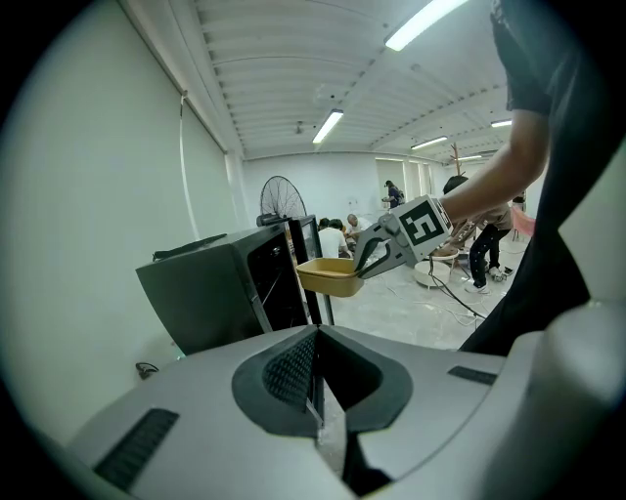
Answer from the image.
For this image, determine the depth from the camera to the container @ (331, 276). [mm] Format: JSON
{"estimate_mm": 303}
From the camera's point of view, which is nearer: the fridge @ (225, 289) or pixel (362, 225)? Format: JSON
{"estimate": "fridge @ (225, 289)"}
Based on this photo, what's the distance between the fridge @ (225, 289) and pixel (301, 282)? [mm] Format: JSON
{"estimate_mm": 177}
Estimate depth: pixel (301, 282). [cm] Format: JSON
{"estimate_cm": 35.9}
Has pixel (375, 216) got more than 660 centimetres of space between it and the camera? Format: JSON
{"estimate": false}
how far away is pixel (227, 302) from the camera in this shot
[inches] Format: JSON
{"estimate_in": 9.7}
